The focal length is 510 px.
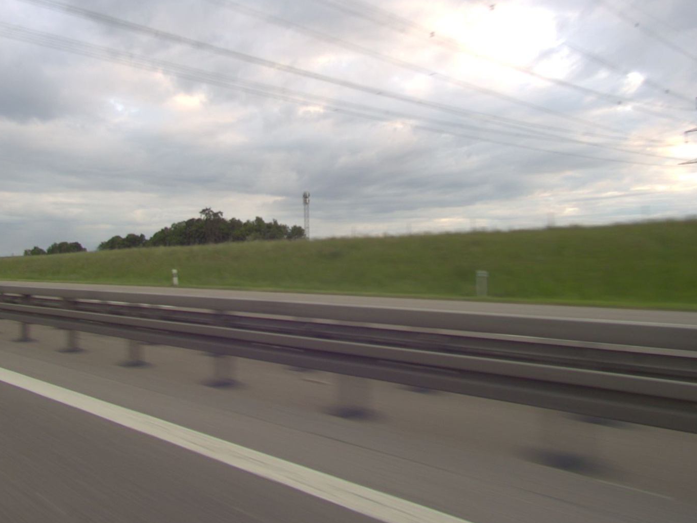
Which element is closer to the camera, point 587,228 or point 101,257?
point 587,228

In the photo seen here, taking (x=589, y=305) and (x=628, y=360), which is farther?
(x=589, y=305)

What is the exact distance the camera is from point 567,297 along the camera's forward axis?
20.8 m

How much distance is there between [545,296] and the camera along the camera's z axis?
21562 mm

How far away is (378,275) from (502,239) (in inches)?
307

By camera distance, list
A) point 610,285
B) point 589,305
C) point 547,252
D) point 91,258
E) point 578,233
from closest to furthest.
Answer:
1. point 589,305
2. point 610,285
3. point 547,252
4. point 578,233
5. point 91,258

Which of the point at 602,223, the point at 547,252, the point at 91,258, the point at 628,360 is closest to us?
the point at 628,360

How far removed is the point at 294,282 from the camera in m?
29.9

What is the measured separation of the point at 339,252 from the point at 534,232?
11837mm

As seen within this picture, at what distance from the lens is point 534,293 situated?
21946 mm

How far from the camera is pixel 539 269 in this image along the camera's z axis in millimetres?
23942

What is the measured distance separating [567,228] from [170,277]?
2697 cm

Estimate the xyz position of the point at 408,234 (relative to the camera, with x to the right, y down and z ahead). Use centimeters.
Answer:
(448, -200, 3924)

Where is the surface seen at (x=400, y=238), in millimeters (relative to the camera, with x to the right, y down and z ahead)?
(3561, -1556, 36652)

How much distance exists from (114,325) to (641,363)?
12542 millimetres

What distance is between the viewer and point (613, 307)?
17.3m

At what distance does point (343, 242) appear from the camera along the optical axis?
39.6m

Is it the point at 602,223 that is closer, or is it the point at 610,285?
the point at 610,285

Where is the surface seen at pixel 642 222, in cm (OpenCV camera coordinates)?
(1538, -203, 2854)

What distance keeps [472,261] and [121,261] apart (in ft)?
114

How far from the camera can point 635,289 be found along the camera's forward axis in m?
20.5

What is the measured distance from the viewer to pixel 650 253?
77.0 ft

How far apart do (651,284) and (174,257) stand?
36722 mm
